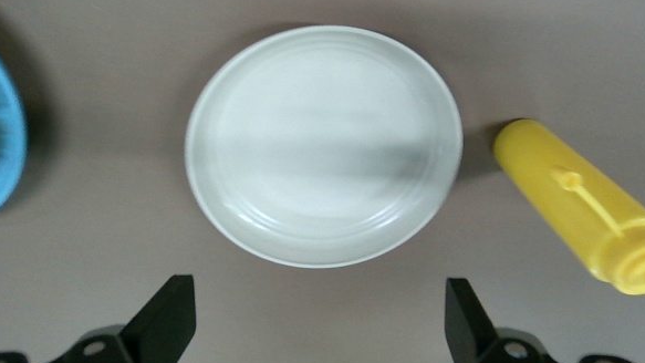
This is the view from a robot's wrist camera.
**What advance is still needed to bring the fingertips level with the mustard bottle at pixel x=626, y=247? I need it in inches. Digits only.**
2.5

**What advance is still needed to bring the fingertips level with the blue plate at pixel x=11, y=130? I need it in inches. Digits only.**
4.8

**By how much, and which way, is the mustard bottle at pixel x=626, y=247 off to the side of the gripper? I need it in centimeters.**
right: 16.0

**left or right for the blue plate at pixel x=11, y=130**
left

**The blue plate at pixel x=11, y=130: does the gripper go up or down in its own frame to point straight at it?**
up

